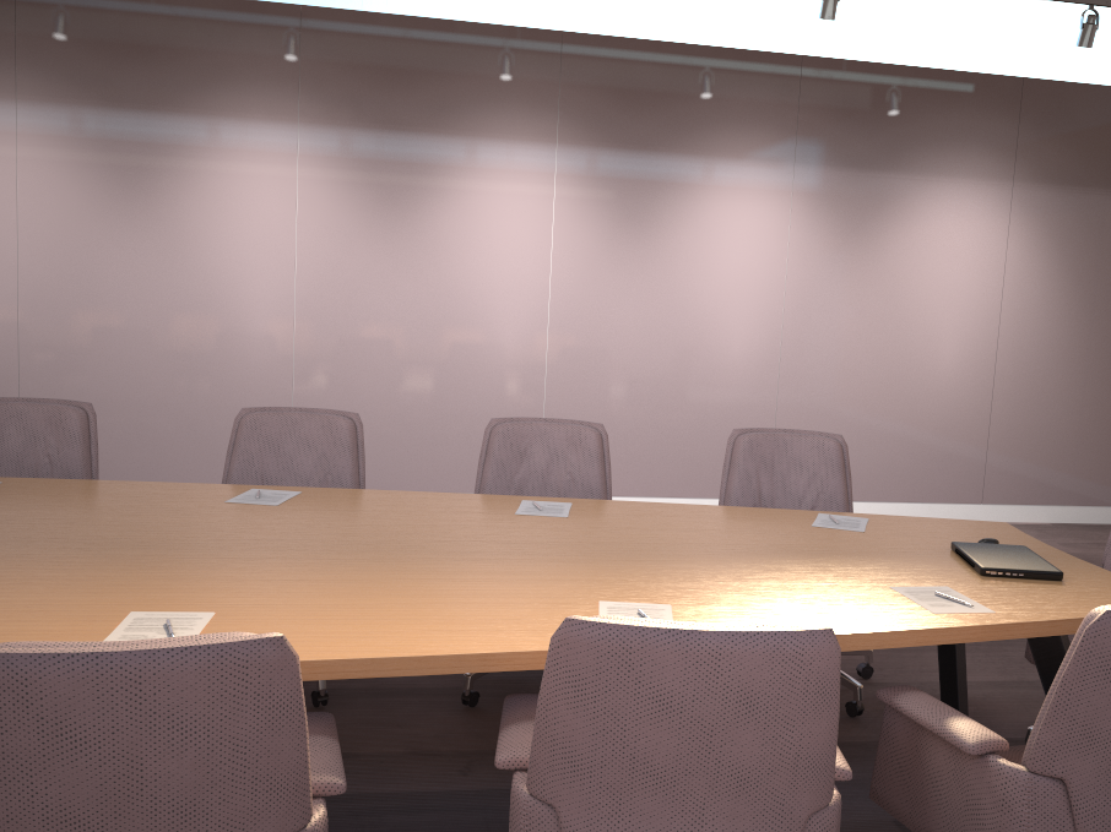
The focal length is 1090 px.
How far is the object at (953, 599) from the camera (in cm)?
272.8
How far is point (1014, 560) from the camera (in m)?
3.146
